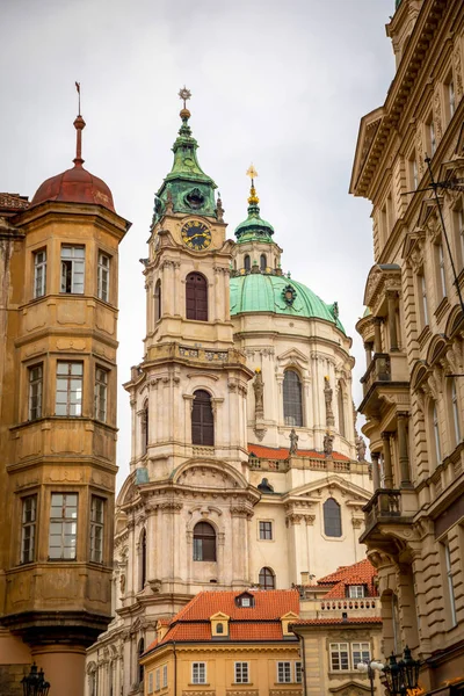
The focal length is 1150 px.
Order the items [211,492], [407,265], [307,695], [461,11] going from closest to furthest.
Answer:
[461,11] → [407,265] → [307,695] → [211,492]

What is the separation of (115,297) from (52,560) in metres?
7.49

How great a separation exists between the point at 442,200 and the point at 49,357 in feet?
34.3

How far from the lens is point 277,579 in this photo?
2864 inches

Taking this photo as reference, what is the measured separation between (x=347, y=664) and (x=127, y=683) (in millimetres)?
23699

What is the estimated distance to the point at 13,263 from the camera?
101 feet

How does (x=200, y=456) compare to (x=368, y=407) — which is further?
(x=200, y=456)

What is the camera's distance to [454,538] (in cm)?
2603

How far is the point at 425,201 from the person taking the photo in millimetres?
28875

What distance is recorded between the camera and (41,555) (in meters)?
27.2

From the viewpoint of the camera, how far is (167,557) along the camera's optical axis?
68.2 metres

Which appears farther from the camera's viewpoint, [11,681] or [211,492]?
[211,492]

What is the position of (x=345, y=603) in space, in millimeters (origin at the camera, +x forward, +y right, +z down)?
(52906, 5183, 11721)

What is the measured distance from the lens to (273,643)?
5722 centimetres

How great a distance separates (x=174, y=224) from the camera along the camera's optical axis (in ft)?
252

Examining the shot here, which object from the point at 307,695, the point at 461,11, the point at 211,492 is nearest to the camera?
the point at 461,11

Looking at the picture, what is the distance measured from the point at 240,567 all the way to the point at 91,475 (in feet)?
140

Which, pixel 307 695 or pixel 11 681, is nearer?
pixel 11 681

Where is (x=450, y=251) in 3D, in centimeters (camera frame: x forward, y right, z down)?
(2681, 508, -225)

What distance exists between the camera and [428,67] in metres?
29.1

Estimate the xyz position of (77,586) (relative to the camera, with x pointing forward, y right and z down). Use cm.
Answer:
(2703, -363, 558)

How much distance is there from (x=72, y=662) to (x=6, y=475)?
16.2 feet

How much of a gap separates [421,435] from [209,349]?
146 feet
